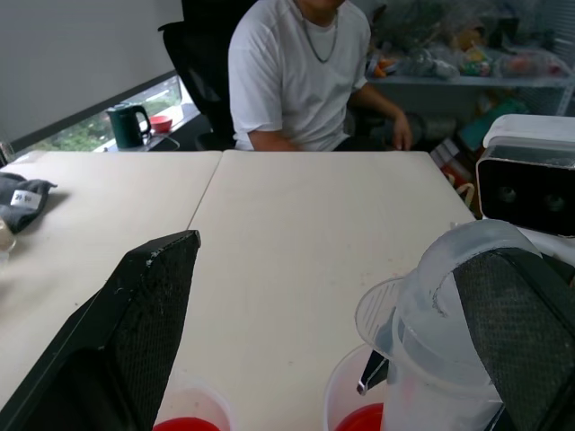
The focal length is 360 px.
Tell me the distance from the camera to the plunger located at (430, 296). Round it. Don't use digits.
Eleven centimetres.
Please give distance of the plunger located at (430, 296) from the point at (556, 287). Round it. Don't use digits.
Four centimetres.
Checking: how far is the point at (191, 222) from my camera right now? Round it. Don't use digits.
Forty-six centimetres.
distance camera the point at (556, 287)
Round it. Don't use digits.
Seven centimetres.
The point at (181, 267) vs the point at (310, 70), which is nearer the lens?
The point at (181, 267).
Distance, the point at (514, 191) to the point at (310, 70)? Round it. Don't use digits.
Eighty-five centimetres.
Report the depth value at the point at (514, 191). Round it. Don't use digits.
Fourteen centimetres.
